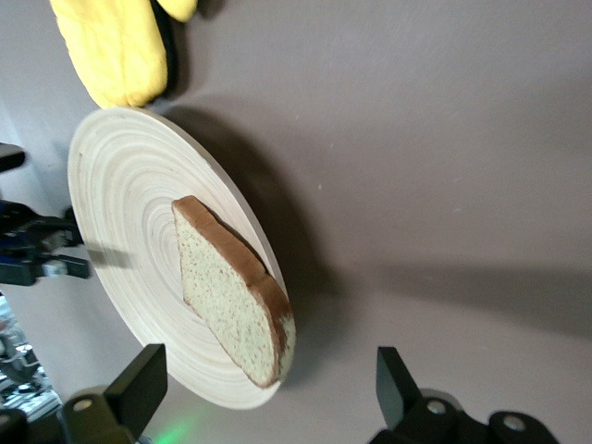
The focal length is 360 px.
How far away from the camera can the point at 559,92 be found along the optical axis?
0.472 feet

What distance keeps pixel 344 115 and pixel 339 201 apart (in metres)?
0.054

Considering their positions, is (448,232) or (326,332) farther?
(326,332)

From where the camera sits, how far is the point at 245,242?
24.5cm

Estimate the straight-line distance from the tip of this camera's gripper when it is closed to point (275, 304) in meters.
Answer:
0.056

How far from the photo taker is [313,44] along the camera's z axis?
0.200 m

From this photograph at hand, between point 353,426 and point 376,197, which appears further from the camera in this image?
point 353,426

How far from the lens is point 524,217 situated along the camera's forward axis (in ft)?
0.551

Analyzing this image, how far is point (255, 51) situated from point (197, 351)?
0.928 feet

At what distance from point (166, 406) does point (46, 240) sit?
0.346 m

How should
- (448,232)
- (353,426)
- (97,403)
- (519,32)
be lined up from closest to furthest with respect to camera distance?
(97,403) < (519,32) < (448,232) < (353,426)

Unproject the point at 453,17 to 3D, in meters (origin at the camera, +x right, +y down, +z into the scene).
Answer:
(0.068, -0.091, 0.156)

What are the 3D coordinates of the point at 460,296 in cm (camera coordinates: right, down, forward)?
(9.2, 4.1, 20.2)

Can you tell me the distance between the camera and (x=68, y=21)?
283 millimetres

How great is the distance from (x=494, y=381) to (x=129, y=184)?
1.079ft

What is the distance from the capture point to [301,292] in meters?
0.282

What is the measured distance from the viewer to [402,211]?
0.671ft

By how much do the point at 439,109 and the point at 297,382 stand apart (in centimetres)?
26.5

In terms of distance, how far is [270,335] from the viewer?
0.218 m

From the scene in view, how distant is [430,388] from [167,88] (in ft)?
0.978

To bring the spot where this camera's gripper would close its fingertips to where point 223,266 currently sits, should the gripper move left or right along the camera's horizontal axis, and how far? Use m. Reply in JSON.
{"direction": "left", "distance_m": 0.039}

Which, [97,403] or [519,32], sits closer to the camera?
[97,403]

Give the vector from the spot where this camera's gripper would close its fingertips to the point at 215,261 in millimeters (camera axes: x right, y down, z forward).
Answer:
(-46, -34, 82)

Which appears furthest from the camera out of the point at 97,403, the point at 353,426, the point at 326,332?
the point at 353,426

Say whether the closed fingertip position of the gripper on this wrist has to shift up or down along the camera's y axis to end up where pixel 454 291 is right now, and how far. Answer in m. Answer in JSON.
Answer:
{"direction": "up", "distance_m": 0.021}

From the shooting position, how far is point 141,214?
1.140 ft

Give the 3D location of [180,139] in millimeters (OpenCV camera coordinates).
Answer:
(-76, -54, 230)
